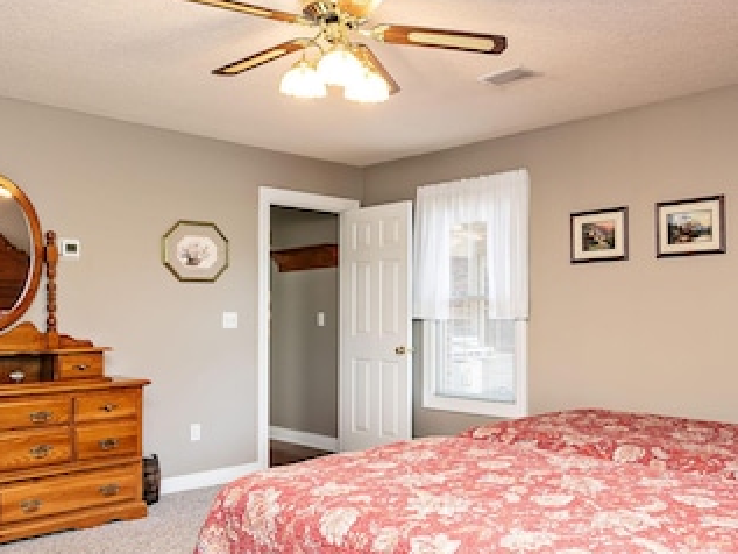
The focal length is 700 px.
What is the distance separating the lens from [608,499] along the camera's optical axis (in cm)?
185

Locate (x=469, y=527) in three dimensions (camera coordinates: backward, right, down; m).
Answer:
(-1.62, 0.24, 0.59)

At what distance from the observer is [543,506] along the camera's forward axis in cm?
179

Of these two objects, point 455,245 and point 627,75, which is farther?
point 455,245

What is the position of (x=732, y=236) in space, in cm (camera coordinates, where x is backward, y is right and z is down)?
(-369, 200, -22)

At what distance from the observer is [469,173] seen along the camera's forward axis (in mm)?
5163

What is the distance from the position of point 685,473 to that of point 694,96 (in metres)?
2.48

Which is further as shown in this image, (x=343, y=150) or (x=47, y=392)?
(x=343, y=150)

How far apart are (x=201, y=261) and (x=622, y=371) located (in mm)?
2974

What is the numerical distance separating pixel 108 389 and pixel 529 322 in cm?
267

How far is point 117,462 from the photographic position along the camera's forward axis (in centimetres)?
428

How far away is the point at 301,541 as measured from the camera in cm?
185

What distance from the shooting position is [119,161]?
15.8 feet

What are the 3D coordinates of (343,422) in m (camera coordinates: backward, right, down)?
(-5.91, -0.20, 1.23)

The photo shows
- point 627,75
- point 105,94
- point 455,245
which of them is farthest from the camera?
point 455,245

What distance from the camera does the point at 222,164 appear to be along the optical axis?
207 inches

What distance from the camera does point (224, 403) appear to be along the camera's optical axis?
17.1ft

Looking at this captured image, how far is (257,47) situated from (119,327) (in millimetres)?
2227

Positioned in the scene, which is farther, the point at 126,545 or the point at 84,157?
the point at 84,157

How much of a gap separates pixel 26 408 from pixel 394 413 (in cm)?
253

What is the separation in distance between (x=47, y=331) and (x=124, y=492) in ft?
3.52

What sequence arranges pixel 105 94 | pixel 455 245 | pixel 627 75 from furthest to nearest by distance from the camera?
pixel 455 245
pixel 105 94
pixel 627 75

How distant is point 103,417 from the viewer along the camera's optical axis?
425 centimetres
